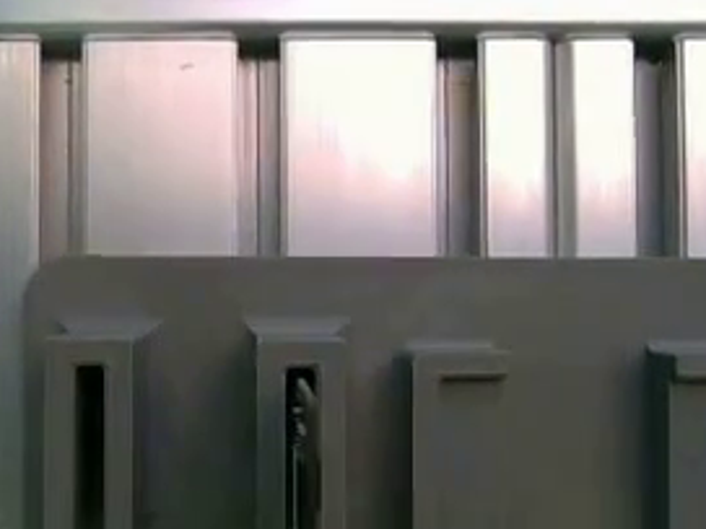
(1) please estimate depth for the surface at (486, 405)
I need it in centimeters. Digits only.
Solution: 19.3
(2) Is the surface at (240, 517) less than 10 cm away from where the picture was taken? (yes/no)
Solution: no
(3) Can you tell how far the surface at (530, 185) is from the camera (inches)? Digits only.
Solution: 8.2
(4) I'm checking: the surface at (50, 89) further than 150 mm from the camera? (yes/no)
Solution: yes
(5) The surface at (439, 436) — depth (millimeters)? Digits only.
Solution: 191
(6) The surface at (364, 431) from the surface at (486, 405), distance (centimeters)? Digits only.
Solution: 2.3
